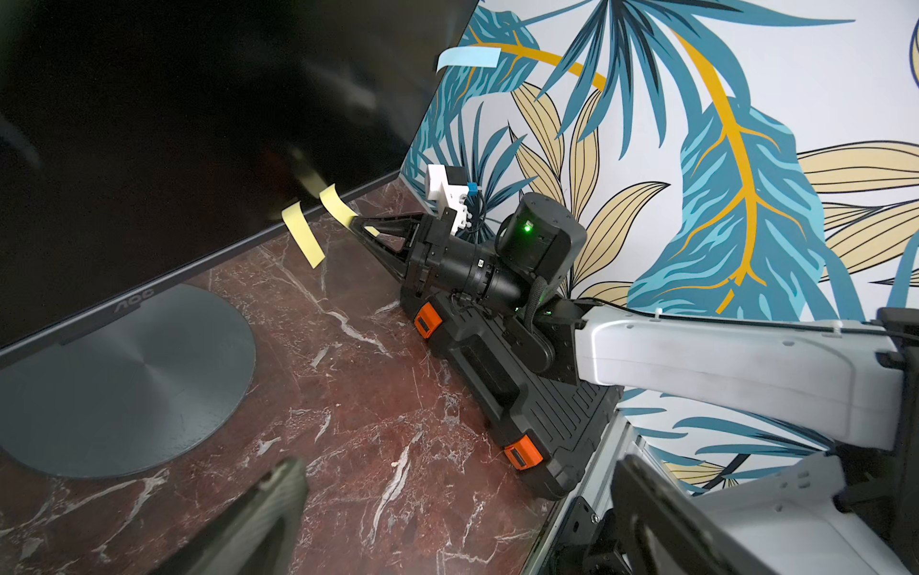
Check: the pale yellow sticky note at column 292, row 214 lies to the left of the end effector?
Yes.

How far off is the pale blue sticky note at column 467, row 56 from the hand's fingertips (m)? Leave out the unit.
0.365

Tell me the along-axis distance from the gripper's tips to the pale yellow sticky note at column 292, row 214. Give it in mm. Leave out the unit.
243

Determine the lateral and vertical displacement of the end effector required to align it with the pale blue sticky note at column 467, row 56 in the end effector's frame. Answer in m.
right by 0.009, up by 0.137

